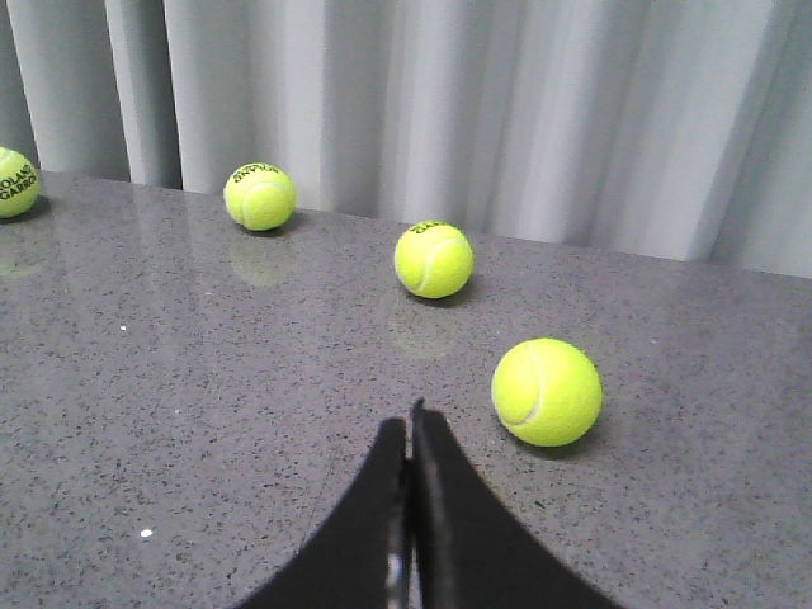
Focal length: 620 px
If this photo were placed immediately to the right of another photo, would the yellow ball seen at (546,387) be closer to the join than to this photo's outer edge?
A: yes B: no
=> B
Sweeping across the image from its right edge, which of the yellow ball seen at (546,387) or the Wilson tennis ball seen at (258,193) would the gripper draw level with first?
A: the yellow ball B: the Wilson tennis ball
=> A
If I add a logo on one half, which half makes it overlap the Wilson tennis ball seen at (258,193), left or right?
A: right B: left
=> B
